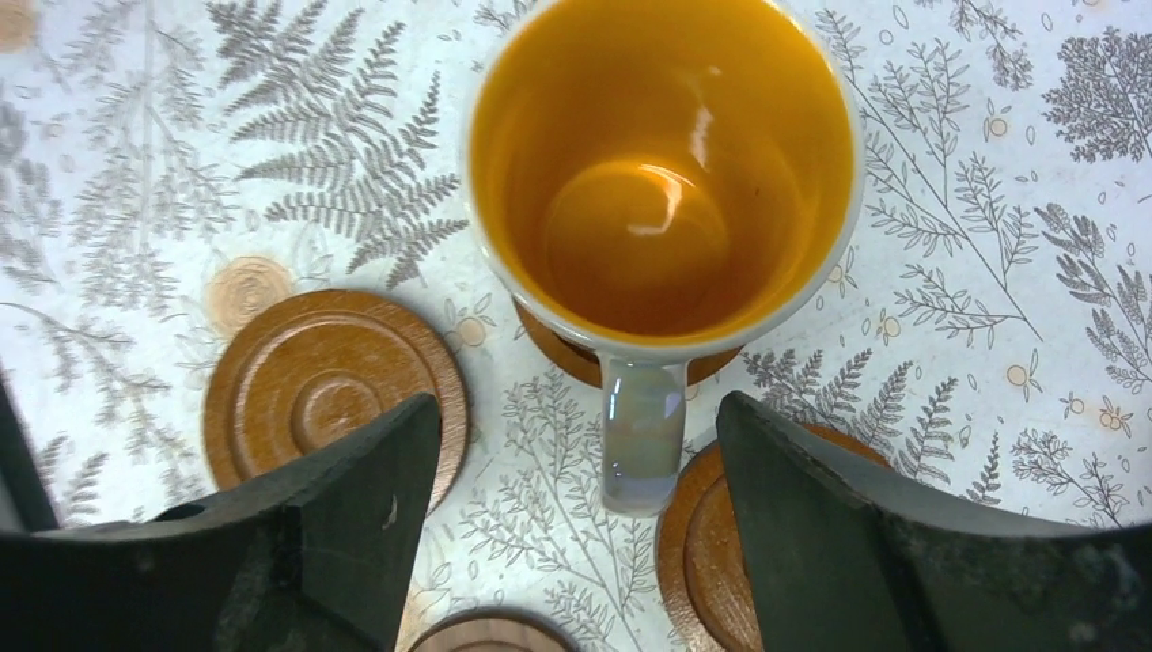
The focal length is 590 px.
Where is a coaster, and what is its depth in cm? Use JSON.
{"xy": [337, 353], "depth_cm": 24.5}
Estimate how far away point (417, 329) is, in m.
0.24
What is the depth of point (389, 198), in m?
0.26
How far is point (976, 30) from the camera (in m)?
0.26
